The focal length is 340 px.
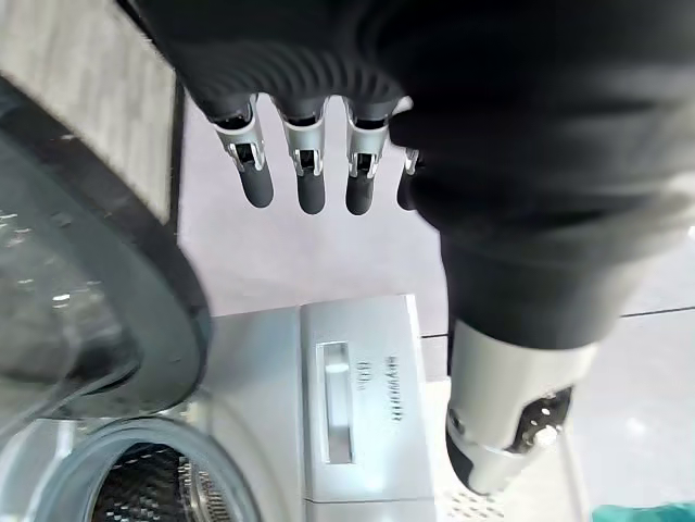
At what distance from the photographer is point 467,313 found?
0.225 ft

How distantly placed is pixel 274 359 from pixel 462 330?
0.369 metres

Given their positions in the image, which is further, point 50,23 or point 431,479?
point 50,23

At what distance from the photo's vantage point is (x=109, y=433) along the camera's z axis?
1.417 feet

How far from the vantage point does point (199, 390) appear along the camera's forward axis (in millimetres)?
418

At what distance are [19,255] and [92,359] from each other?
13.5 cm

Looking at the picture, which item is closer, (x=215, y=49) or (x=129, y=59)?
(x=215, y=49)

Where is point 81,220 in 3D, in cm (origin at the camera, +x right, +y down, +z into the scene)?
(-15.9, -3.5, 19.7)

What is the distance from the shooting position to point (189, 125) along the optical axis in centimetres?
109.7

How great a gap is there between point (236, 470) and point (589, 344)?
0.424 meters

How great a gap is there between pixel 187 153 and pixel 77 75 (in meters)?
0.327

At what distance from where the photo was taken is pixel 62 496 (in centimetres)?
43.0

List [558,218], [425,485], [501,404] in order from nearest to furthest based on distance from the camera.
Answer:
[558,218], [501,404], [425,485]

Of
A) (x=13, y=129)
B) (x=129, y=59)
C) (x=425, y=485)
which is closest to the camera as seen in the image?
(x=13, y=129)

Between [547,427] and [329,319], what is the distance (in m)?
0.333

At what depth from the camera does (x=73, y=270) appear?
236 millimetres

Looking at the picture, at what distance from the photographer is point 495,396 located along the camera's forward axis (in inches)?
3.09

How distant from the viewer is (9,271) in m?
0.241

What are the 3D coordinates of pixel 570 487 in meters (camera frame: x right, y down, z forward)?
(0.226, 0.218, 0.353)

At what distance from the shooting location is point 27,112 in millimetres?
164

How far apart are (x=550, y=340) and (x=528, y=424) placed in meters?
0.035

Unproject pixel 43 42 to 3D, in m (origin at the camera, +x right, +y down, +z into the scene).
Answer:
(-0.670, -0.510, 0.709)

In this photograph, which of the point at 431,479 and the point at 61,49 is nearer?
the point at 431,479
